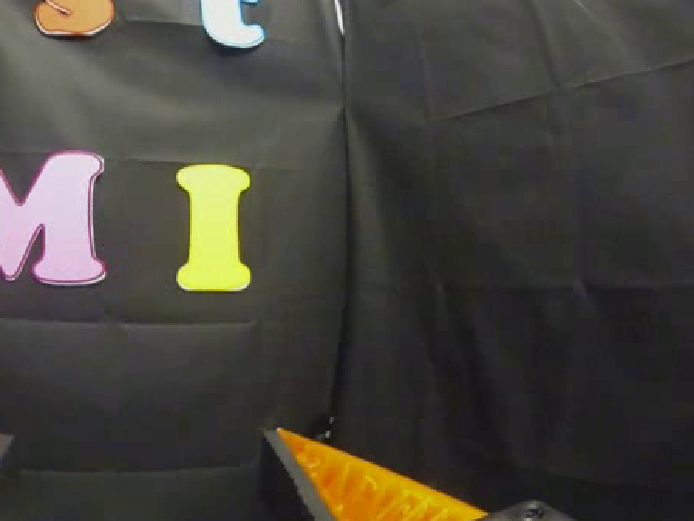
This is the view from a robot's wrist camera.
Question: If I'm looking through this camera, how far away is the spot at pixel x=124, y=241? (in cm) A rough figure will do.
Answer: 96 cm.

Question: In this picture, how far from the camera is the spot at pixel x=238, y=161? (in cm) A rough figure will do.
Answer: 111 cm.

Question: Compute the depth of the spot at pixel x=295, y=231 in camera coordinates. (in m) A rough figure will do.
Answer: 1.17 m.

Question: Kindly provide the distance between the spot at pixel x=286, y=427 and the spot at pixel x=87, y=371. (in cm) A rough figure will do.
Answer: 50 cm.

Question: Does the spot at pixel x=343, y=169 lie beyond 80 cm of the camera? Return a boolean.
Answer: True

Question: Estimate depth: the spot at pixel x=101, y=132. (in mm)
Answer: 951 mm.

